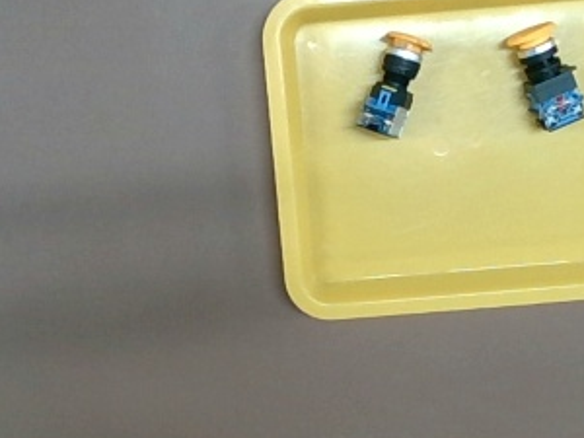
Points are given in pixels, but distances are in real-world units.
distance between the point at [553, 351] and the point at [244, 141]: 31.9 cm.
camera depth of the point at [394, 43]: 57.9 cm.
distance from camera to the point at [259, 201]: 62.8 cm.
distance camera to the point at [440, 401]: 66.0 cm.
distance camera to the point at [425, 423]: 66.4 cm.
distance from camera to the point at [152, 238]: 63.5 cm.
